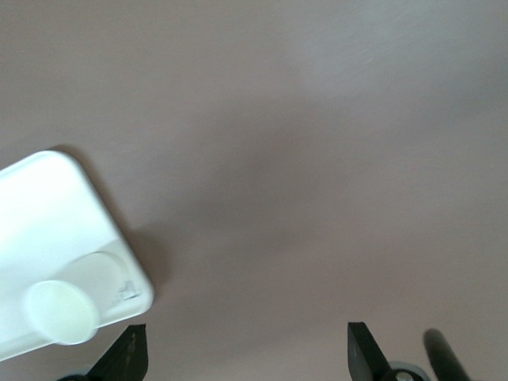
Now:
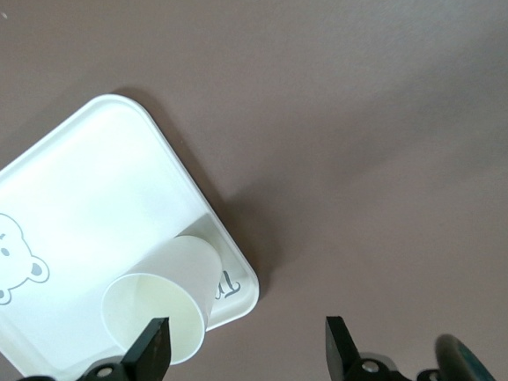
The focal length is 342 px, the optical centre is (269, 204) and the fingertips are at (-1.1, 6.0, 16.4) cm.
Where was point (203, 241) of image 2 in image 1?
[112, 258]
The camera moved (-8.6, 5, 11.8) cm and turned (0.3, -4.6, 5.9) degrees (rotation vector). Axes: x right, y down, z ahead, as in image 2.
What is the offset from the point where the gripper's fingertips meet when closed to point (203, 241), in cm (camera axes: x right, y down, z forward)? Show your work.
Match in image 1: (112, 258)
Lens distortion: small
With the camera's turn undone = (112, 258) rotated by (-0.3, 4.6, -5.9) degrees = (150, 272)
Disparity in x = 150 - 203 = -53 px
Pixels from centre = 150 - 269 = -119 px
Depth = (focal length * move right - pixels from centre * move ahead) / disparity = (342 * (-8.6) - (-119) * 11.8) / (-53) = (-2941.2 - (-1404.2)) / (-53) = -1537 / (-53) = 29.0 cm
Right of the camera = (x - centre x) * depth / focal length = (203 - 269) * 29.0 / 342 = -5.6 cm
Down from the camera = (y - centre y) * depth / focal length = (241 - 204) * 29.0 / 342 = 3.1 cm
Offset = (right, down, depth) - fingertips = (-5.6, 3.1, 29.0) - (-1.1, 6.0, 16.4) = (-4.5, -2.9, 12.6) cm
If I closed now, would that point be between the fingertips? no
